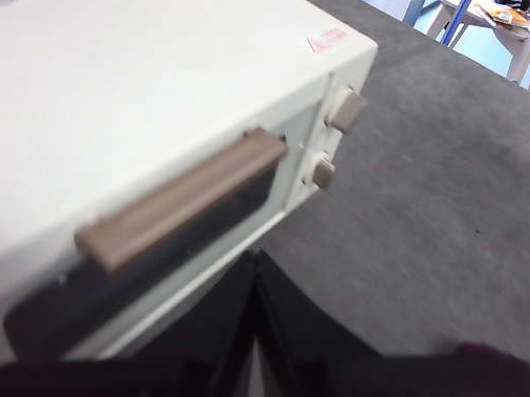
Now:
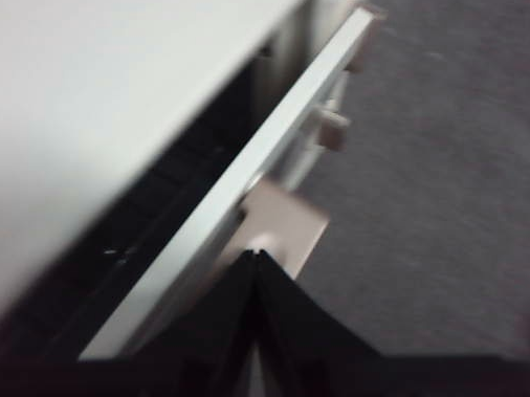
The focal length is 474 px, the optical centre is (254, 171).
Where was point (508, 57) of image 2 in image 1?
[459, 172]
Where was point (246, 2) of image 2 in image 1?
[296, 70]
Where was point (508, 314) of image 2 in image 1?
[419, 336]
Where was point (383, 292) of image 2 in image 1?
[335, 300]
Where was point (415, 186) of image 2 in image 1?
[373, 238]
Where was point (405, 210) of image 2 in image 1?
[363, 251]
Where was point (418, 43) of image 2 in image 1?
[397, 147]
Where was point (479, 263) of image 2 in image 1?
[406, 298]
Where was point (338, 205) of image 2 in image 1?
[316, 237]
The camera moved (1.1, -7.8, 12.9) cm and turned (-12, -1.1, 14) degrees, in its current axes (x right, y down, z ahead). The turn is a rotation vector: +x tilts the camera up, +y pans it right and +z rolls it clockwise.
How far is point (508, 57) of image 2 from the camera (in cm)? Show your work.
Same point in image 1: (459, 172)
Lens distortion: small
Without the rotation = (459, 172) rotated by (12, 1.1, -14) degrees = (458, 18)
Disparity in x = 458 - 508 = -50 px
Pixels from centre = 458 - 254 = 204 px
Depth = (focal length * move right - pixels from centre * move ahead) / disparity = (474 * 1.1 - 204 * 12.9) / (-50) = (521.4 - 2631.6) / (-50) = -2110.2 / (-50) = 42.2 cm
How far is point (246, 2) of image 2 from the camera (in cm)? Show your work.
Same point in image 1: (296, 70)
Lens distortion: small
Without the rotation = (296, 70) rotated by (12, 1.1, -14) degrees = (268, -49)
Disparity in y = -49 - 2 = -51 px
Pixels from centre = -49 - 171 = -220 px
Depth = (focal length * move down - pixels from centre * move ahead) / disparity = (474 * (-7.8) - (-220) * 12.9) / (-51) = (-3697.2 - (-2838)) / (-51) = -859.2 / (-51) = 16.8 cm
